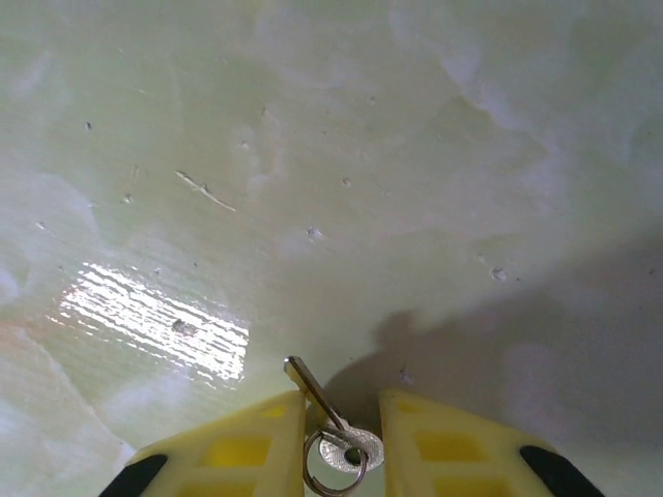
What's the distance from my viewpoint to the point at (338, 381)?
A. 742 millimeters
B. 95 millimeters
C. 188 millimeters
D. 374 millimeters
B. 95 millimeters
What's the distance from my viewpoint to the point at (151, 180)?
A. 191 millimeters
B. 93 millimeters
B. 93 millimeters
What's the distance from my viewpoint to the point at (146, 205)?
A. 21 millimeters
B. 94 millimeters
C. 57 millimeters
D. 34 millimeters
B. 94 millimeters
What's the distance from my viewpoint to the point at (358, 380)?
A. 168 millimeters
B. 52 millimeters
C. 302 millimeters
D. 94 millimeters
D. 94 millimeters
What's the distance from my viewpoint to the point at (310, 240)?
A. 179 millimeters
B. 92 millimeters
B. 92 millimeters
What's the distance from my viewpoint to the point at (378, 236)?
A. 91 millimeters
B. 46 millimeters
A. 91 millimeters
